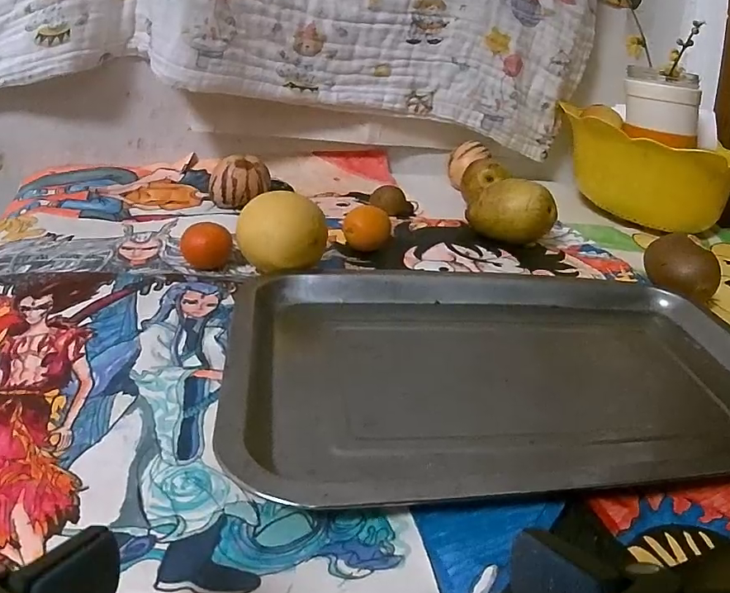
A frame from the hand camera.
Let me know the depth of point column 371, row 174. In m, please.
0.633 m

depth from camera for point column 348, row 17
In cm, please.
55.4 cm

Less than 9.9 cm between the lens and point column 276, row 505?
no

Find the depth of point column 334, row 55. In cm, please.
56.7 cm

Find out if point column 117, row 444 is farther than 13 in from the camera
no

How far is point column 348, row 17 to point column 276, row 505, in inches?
19.3 in

